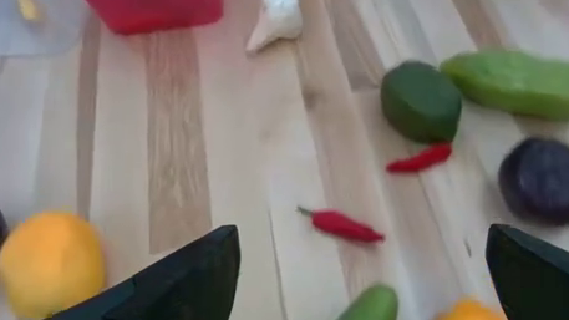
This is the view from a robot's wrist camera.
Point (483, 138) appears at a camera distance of 32.5cm.
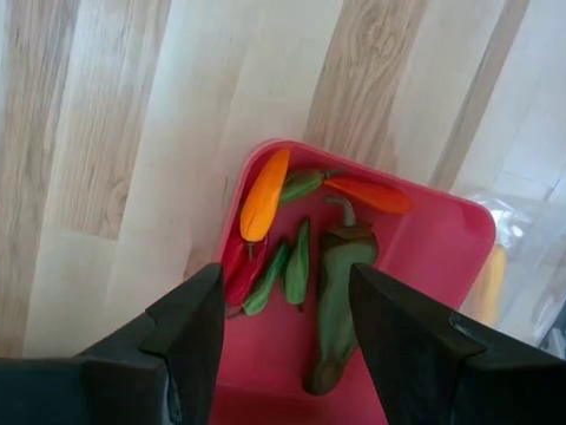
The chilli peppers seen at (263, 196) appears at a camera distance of 20.7cm.
